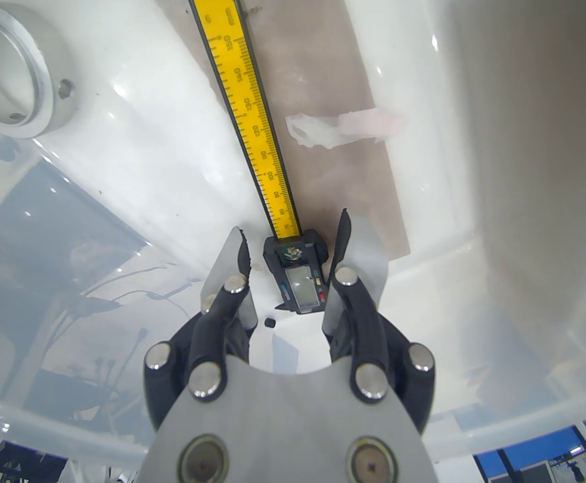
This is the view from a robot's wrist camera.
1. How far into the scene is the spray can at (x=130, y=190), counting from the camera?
There isn't a spray can in this view.
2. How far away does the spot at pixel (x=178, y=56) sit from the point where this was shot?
7.9 cm
